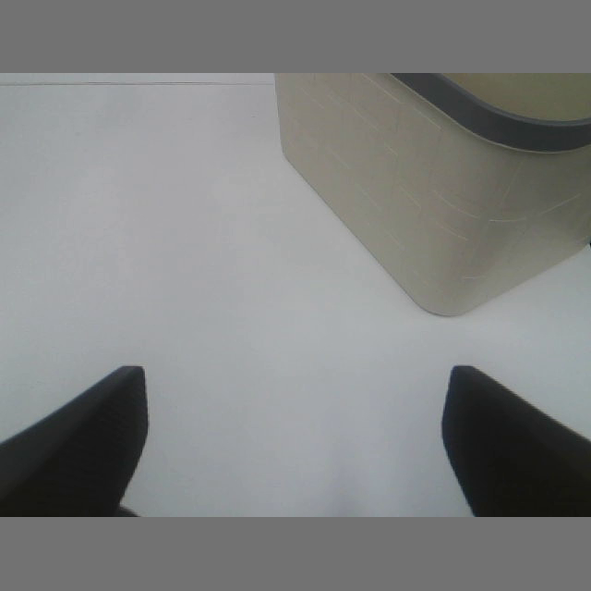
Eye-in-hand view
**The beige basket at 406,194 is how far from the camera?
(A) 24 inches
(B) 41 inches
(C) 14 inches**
C

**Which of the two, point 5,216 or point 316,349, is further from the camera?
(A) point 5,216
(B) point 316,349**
A

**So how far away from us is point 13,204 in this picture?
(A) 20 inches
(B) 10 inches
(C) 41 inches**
A

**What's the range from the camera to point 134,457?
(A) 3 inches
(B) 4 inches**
B

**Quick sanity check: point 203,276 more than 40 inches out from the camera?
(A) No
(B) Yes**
A

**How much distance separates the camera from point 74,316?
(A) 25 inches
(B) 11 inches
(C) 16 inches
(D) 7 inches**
C

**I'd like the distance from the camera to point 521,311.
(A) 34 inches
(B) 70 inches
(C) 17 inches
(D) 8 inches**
C

